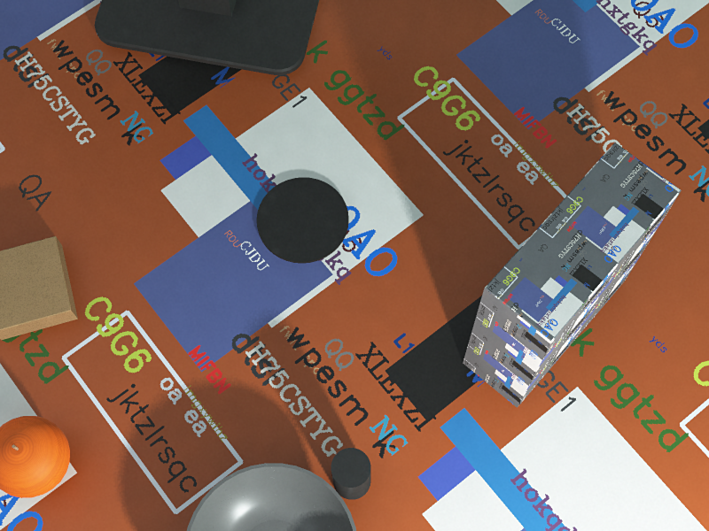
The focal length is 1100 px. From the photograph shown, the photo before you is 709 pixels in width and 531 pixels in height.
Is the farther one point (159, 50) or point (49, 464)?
point (159, 50)

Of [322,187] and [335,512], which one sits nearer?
[335,512]

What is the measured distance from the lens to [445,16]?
3.734 ft

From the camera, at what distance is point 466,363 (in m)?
0.995

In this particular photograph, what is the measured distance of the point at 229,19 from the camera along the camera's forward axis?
1.128m

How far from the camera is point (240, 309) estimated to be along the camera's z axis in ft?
3.364

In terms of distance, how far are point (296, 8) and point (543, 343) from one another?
1.621 feet

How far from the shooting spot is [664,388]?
99.3 cm

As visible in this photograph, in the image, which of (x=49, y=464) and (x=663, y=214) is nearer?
(x=663, y=214)

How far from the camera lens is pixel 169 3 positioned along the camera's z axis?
113.6 cm

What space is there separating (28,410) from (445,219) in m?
0.424

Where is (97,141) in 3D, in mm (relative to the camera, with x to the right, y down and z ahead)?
(-255, -123, 1091)

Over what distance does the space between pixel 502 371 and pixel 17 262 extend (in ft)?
1.492

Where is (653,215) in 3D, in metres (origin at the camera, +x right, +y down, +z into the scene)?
(0.227, -0.038, 0.834)

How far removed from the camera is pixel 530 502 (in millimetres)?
958

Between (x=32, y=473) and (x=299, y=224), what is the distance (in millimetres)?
331

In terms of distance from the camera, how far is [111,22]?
1.129 meters
